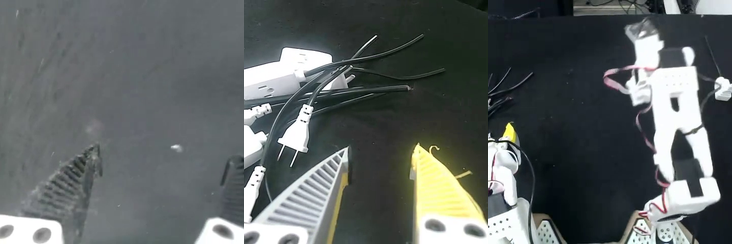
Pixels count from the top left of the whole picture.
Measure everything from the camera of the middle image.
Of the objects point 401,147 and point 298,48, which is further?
point 298,48

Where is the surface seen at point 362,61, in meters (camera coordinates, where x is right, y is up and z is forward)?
(-0.004, 0.065, 0.248)

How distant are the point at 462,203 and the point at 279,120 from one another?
165mm

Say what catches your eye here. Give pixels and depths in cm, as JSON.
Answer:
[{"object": "white outlet block", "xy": [274, 76], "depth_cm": 20.6}, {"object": "white two-prong plug", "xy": [298, 136], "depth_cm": 19.5}]

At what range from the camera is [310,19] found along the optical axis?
0.992 ft

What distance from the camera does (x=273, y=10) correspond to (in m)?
0.303

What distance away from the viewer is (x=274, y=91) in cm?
21.4

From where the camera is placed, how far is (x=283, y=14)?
301 millimetres

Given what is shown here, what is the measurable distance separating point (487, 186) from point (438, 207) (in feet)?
0.525

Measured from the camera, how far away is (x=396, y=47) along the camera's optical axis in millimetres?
296

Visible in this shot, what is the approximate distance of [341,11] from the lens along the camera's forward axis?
1.055 feet

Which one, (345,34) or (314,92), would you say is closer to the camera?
(314,92)

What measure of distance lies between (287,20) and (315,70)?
4.96 inches

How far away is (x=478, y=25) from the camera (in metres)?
0.349

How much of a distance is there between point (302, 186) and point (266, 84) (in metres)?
0.141

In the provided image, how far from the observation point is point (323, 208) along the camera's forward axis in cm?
8.5

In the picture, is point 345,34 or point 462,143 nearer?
point 462,143

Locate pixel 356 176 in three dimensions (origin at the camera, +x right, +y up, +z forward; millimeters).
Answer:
(-9, -47, 202)
